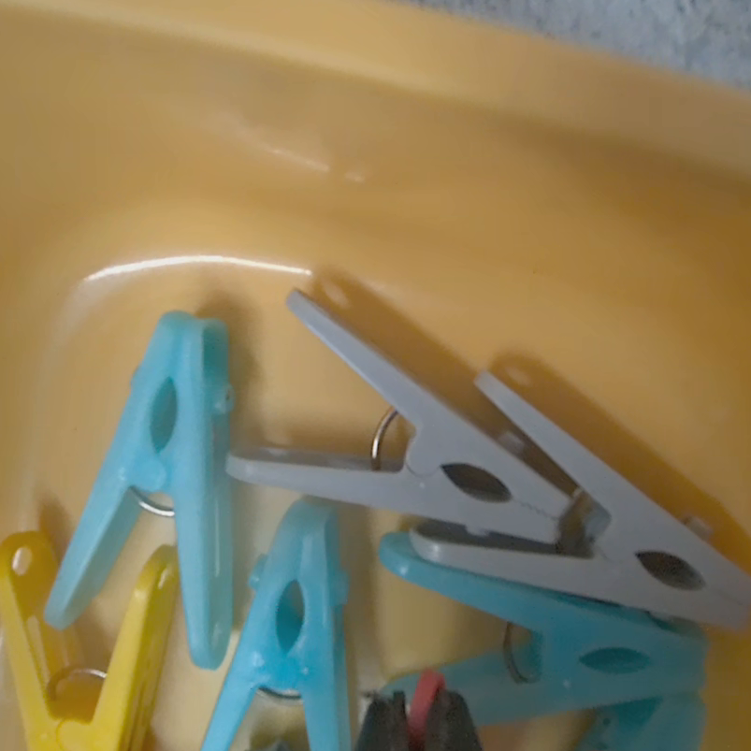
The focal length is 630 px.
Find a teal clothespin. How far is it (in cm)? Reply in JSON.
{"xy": [599, 654], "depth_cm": 10.5}
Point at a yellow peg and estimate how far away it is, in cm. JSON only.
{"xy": [87, 713], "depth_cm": 11.0}
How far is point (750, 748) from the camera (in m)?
0.10
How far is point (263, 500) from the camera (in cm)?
11.0
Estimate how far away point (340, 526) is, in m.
0.11
